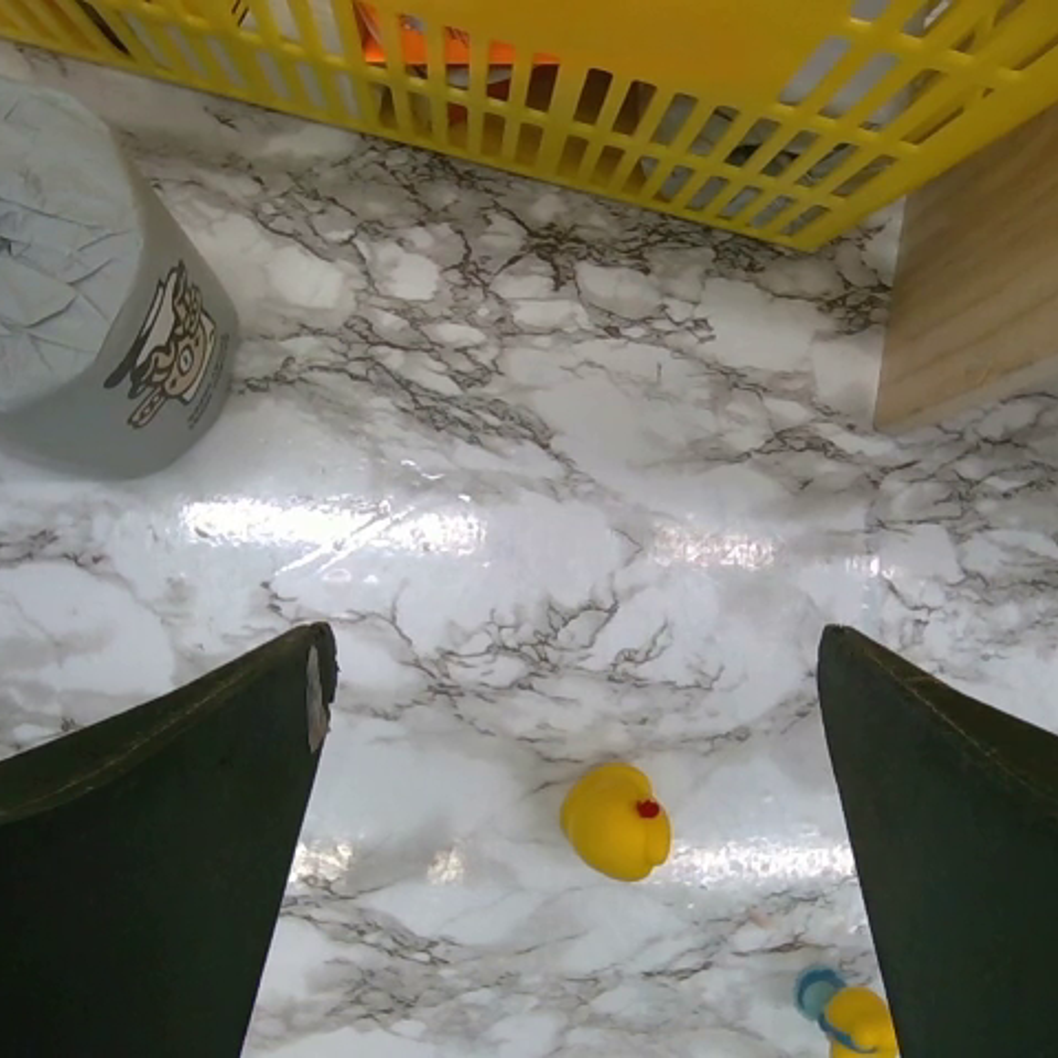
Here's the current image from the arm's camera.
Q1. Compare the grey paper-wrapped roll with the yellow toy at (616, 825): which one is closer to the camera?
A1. grey paper-wrapped roll

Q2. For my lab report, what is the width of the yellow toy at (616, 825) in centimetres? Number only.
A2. 3.6

